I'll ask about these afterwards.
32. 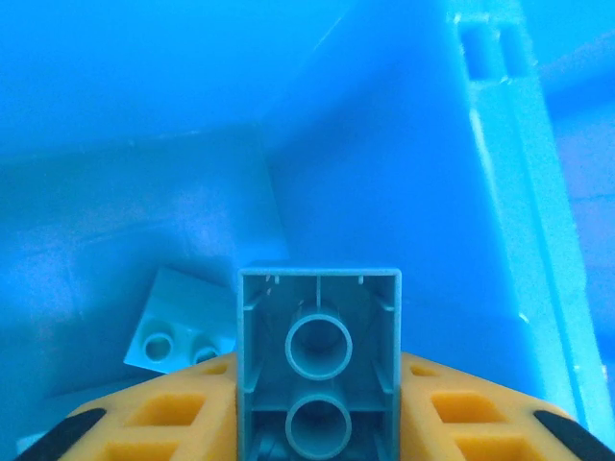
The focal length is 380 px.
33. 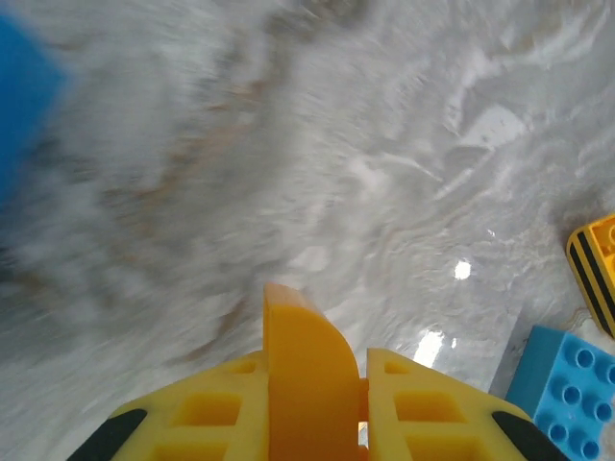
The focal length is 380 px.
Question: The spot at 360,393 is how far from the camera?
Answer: 8.0 cm

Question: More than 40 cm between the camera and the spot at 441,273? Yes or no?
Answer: No

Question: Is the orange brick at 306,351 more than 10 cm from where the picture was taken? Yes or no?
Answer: No

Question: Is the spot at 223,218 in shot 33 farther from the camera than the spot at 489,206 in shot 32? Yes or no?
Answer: Yes

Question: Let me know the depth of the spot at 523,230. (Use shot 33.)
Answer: 18.2 cm

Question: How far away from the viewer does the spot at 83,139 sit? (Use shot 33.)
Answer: 15.5 cm

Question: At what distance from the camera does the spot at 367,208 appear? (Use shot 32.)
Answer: 11.2 cm

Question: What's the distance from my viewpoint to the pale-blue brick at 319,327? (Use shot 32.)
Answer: 7.9 cm

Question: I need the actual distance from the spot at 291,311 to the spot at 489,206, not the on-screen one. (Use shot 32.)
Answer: 4.6 cm

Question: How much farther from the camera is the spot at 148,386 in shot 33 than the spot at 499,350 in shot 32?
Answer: 6.8 cm

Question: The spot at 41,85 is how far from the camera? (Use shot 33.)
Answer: 14.0 cm

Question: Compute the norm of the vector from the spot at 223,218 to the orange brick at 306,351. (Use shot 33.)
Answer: 9.6 cm

